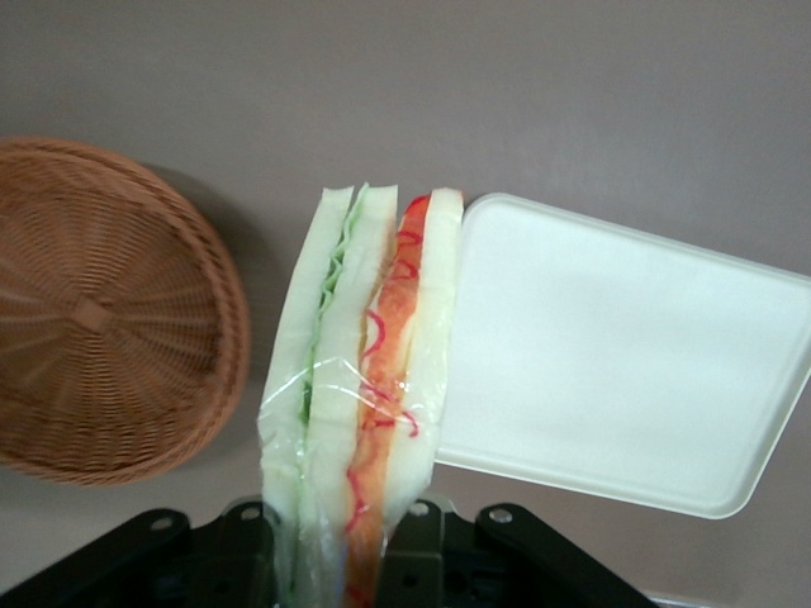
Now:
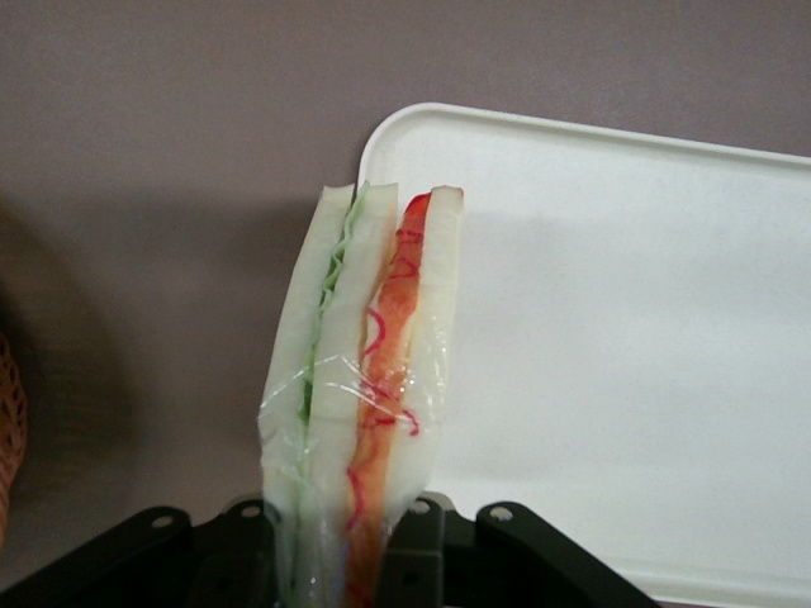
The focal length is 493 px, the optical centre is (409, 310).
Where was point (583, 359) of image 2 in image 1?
[564, 344]
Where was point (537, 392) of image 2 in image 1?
[536, 361]
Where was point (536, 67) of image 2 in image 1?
[558, 181]
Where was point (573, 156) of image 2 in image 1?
[572, 230]
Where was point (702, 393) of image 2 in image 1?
[628, 371]
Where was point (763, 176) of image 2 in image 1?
[670, 253]
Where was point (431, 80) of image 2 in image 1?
[501, 180]
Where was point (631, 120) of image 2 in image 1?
[604, 215]
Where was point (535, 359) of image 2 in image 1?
[537, 341]
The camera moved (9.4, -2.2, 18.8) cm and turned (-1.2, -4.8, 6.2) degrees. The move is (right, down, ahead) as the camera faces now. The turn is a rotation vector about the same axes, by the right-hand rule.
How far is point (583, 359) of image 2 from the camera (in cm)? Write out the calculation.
Match in image 1: (564, 344)
Lens distortion: small
With the camera's turn undone = (564, 344) rotated by (1.2, 4.8, -6.2) degrees = (613, 315)
Disparity in y = 315 - 359 = -44 px
Pixels from centre = 315 - 310 = 5 px
Depth = (focal length * move down - pixels from centre * move ahead) / disparity = (493 * (-2.2) - 5 * 18.8) / (-44) = (-1084.6 - 94) / (-44) = -1178.6 / (-44) = 26.8 cm
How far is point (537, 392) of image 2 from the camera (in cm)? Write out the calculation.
Match in image 1: (536, 361)
Lens distortion: small
With the camera's turn undone = (536, 361) rotated by (1.2, 4.8, -6.2) degrees = (585, 335)
Disparity in y = 335 - 392 = -57 px
Pixels from centre = 335 - 310 = 25 px
Depth = (focal length * move down - pixels from centre * move ahead) / disparity = (493 * (-2.2) - 25 * 18.8) / (-57) = (-1084.6 - 470) / (-57) = -1554.6 / (-57) = 27.3 cm
